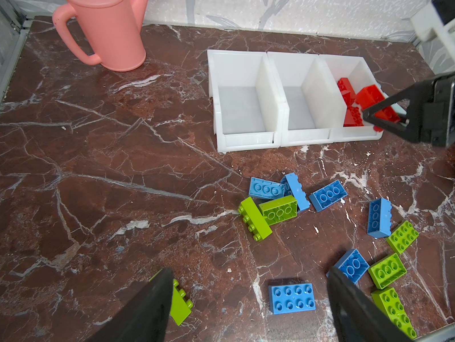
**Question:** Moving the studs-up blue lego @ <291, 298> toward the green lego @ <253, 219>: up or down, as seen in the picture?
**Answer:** up

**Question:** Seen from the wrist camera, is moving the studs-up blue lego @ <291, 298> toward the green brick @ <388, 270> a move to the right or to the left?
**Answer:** right

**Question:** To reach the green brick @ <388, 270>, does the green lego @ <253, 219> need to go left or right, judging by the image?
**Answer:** right

